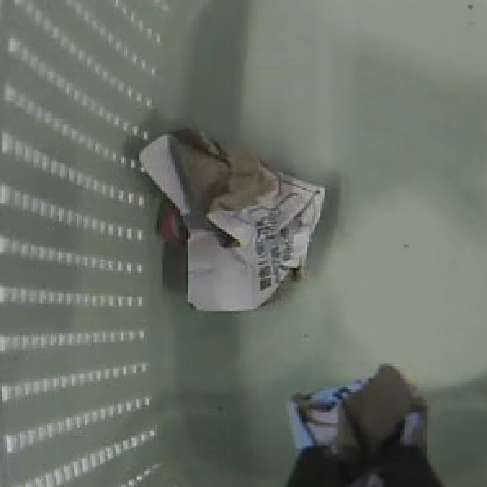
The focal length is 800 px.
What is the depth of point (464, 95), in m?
0.266
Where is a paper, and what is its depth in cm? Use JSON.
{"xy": [250, 214], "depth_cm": 24.7}
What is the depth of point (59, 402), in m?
0.202
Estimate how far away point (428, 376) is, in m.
0.263
